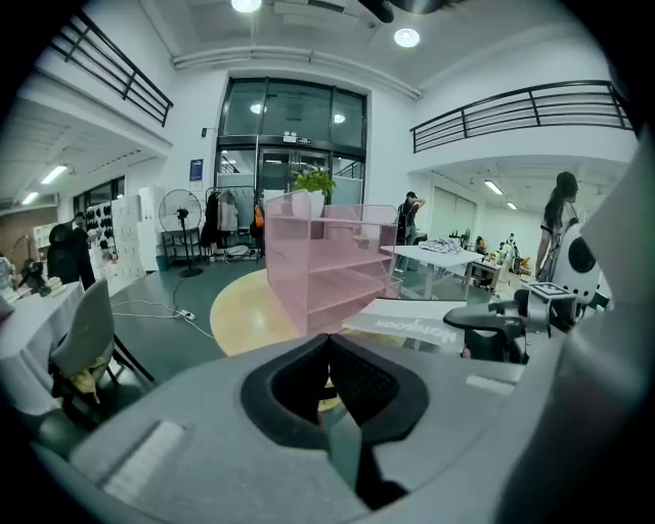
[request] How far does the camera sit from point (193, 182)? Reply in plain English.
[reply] From the viewpoint of this photo, point (193, 182) is 7.6 feet away.
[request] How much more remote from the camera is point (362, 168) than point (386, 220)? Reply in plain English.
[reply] Along the optical axis, point (362, 168) is offset behind point (386, 220) by 10.5 feet.
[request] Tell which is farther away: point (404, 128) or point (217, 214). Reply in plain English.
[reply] Of point (404, 128) and point (217, 214), the camera is farther from point (404, 128).
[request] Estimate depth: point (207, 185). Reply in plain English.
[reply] Point (207, 185) has a depth from the camera of 7.9 feet.
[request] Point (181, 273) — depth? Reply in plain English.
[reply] Point (181, 273) has a depth from the camera of 6.8 feet.
